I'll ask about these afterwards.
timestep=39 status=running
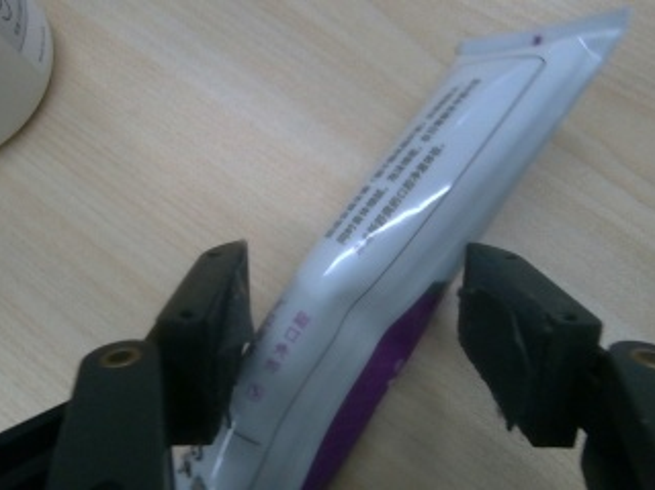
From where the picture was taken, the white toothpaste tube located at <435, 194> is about 4.0 inches away.
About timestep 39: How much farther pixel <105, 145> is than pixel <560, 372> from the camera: 2.8 inches.
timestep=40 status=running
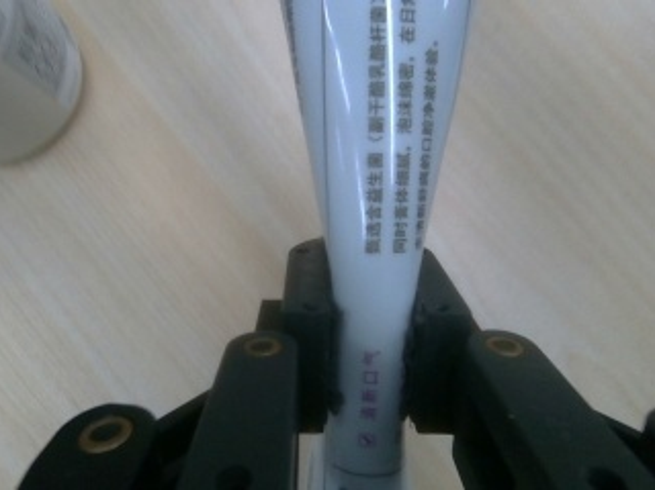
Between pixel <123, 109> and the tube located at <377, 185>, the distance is 5.8 inches.
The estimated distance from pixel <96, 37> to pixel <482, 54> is 6.3 inches.
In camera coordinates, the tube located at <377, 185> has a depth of 2.8 inches.
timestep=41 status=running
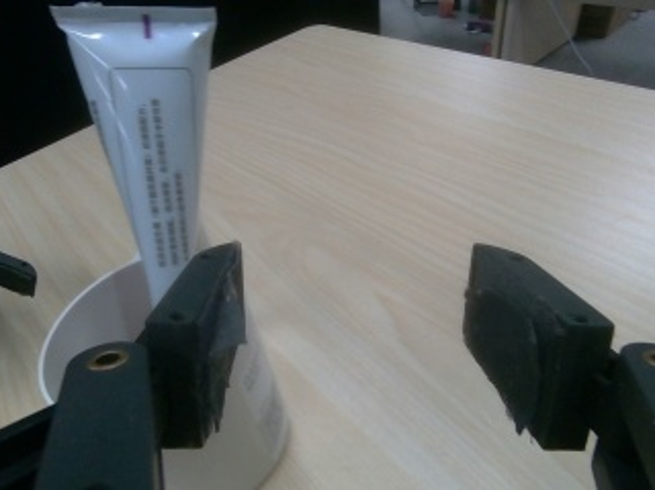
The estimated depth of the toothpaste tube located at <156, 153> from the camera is 5.5 inches.
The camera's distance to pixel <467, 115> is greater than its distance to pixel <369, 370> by 7.1 inches.
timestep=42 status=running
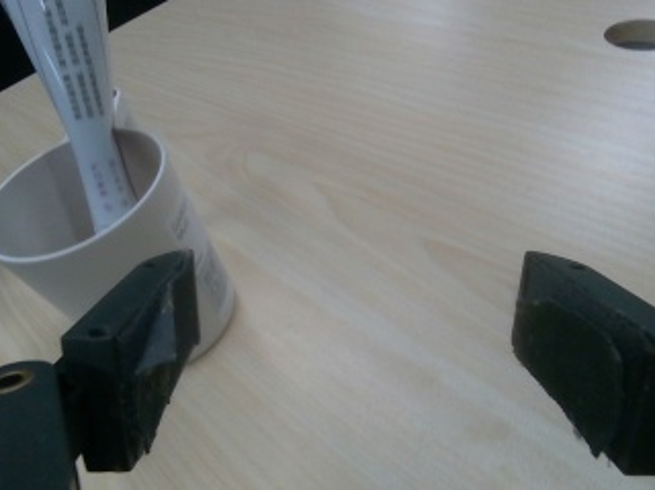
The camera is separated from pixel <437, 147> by 11.8 inches.
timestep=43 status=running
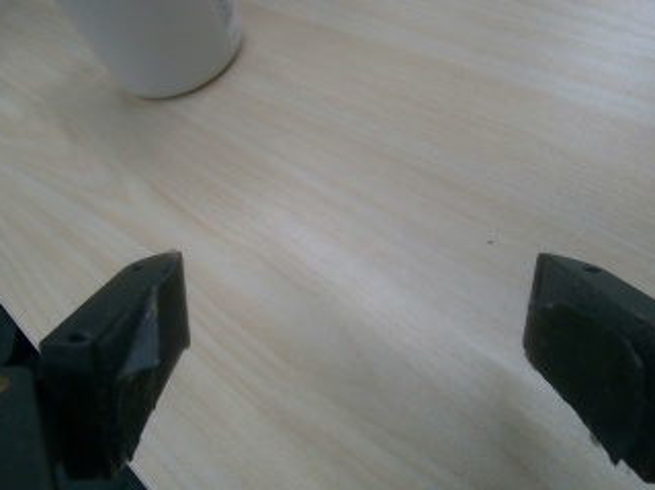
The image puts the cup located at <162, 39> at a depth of 7.5 inches.
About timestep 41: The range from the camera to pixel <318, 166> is 15.5 inches.
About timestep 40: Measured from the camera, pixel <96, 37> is 7.1 inches away.
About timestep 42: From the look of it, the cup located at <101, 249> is 6.1 inches from the camera.
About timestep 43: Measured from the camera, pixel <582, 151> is 6.2 inches away.
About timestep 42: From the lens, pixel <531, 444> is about 6.9 inches away.
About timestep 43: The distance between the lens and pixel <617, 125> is 6.3 inches.
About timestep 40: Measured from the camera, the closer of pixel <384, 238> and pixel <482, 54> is pixel <384, 238>.
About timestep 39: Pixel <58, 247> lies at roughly 5.2 inches from the camera.
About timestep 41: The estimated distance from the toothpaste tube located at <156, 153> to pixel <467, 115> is 13.9 inches.
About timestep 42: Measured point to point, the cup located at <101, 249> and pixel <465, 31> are 14.5 inches apart.
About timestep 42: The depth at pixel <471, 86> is 13.3 inches.
